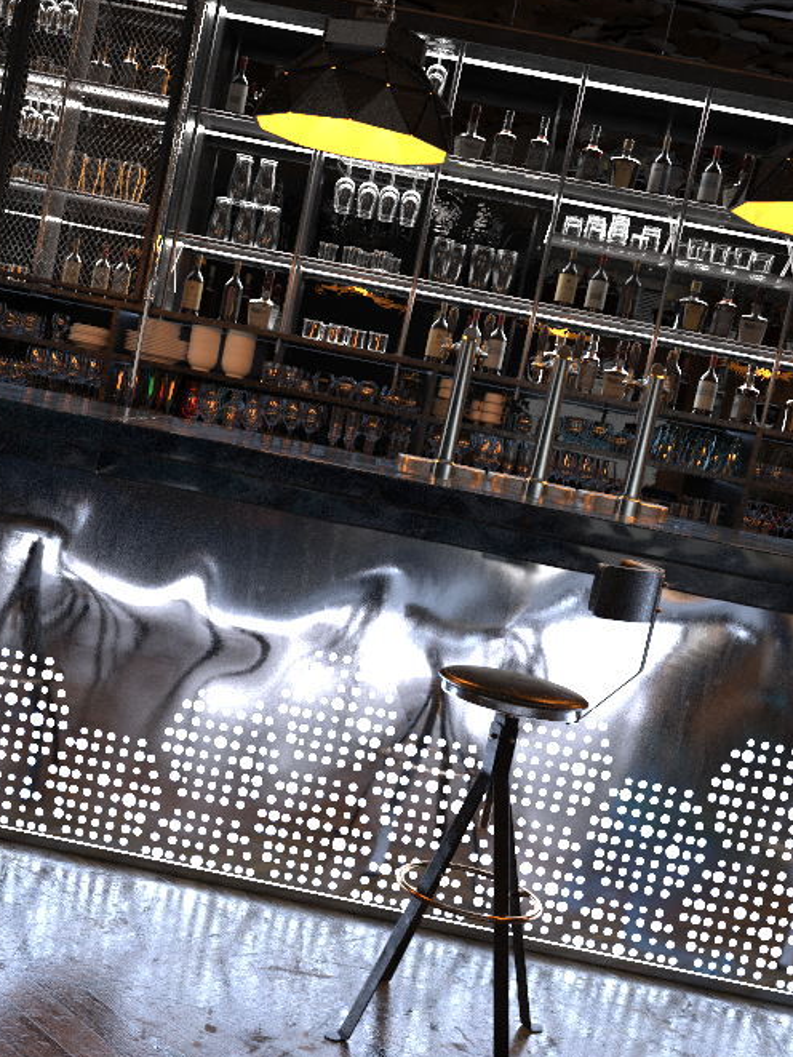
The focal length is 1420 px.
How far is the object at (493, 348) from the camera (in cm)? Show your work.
Edge pixels: (500, 316), (492, 372)
Actual size ≈ 26.9 cm
Size in pixels = √((500 − 492)² + (372 − 316)²) = 57 px
Distance = focal length × actual size ÷ size in pixels = 1420 × 26.9 ÷ 57 = 670.1 cm
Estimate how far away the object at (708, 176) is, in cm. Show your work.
Edge pixels: (719, 146), (706, 205)
Actual size ≈ 27.9 cm
Size in pixels = √((719 − 706)² + (205 − 146)²) = 60 px
Distance = focal length × actual size ÷ size in pixels = 1420 × 27.9 ÷ 60 = 660.3 cm
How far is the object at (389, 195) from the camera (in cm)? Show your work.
Edge pixels: (394, 172), (385, 224)
Actual size ≈ 25.2 cm
Size in pixels = √((394 − 385)² + (224 − 172)²) = 53 px
Distance = focal length × actual size ÷ size in pixels = 1420 × 25.2 ÷ 53 = 675.2 cm
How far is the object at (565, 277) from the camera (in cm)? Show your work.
Edge pixels: (574, 249), (561, 305)
Actual size ≈ 26.9 cm
Size in pixels = √((574 − 561)² + (305 − 249)²) = 57 px
Distance = focal length × actual size ÷ size in pixels = 1420 × 26.9 ÷ 57 = 670.1 cm
